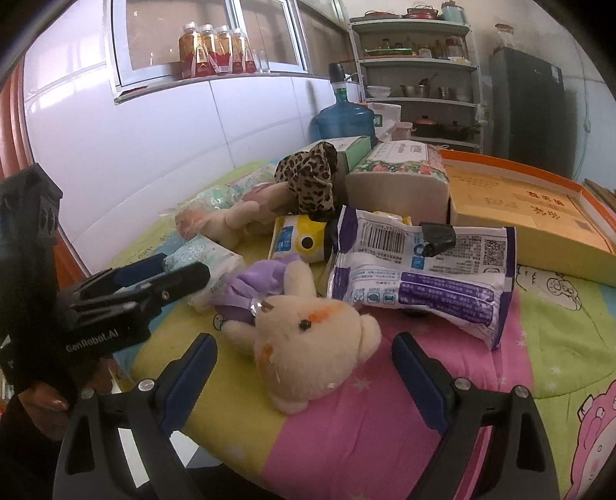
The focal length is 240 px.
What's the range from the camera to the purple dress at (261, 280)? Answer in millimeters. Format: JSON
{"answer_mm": 133}
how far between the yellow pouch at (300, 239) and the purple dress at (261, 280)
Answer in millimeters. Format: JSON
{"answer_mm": 53}
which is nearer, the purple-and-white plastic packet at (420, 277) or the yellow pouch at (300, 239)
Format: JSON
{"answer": "purple-and-white plastic packet"}
